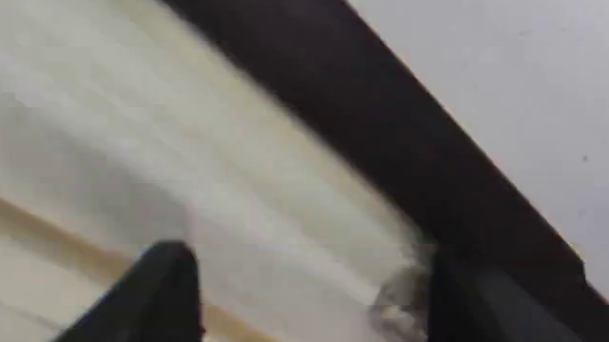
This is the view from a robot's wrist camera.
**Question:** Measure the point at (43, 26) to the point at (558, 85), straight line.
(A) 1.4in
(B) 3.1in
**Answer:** (B)

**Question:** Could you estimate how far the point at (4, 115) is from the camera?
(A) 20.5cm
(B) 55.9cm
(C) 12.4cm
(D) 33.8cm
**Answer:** (C)

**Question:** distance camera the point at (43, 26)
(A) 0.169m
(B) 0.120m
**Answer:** (B)

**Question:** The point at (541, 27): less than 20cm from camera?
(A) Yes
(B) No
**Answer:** (A)

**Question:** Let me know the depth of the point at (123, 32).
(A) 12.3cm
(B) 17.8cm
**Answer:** (A)

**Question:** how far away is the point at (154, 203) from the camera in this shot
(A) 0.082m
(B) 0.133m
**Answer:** (B)

